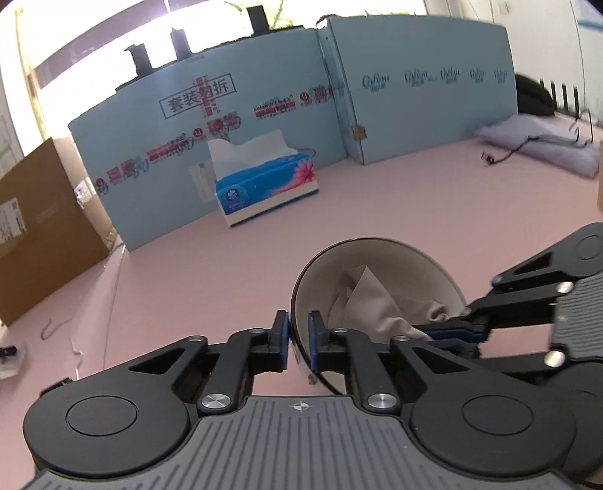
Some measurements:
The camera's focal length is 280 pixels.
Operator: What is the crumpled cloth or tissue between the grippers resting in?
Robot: It is resting inside a round, pale container with a dark rim.
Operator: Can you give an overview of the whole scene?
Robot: A pink table is set up as a workspace, with black robotic grippers in the foreground around a round, pale container. Light blue cardboard panels with printed markings stand at the back, and a brown cardboard box is at the left. Bright windows are visible behind the panels.
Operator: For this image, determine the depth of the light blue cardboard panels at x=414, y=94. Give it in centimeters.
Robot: 42.8cm
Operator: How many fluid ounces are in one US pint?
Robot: There are 16 US fluid ounces in one US pint.
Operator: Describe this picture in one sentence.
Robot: Black robot grippers reach toward a round container holding a crumpled piece of cloth or tissue on a pink table, with blue cardboard panels behind.
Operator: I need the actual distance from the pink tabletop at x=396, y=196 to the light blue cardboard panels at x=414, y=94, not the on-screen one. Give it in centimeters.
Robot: 23.5cm
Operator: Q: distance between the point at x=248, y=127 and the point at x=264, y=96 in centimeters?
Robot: 6.2cm
